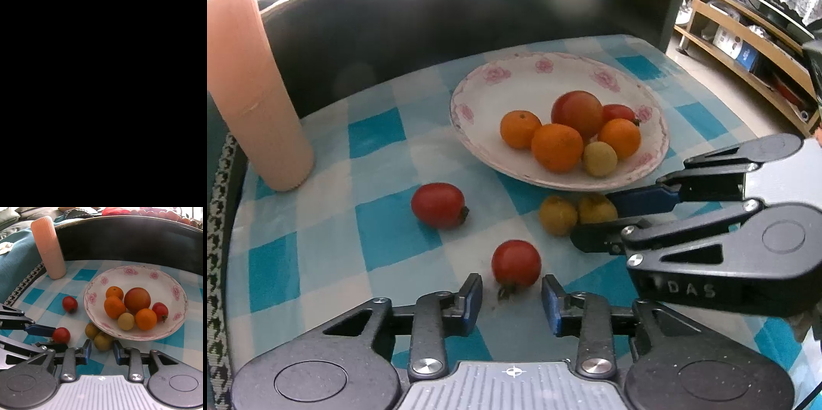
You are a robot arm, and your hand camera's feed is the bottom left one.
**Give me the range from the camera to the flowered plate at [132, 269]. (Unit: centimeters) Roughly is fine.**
The flowered plate at [132, 269] sits about 25 cm away.

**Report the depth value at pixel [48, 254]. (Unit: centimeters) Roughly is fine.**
26 cm, roughly.

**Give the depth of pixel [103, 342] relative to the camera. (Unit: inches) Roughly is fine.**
Depth: 6 in.

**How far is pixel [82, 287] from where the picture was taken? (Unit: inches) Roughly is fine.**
Maybe 11 in.

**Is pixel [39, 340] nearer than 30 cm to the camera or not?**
Yes.

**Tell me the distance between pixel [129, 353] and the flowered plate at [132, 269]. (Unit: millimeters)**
Close to 205 mm.

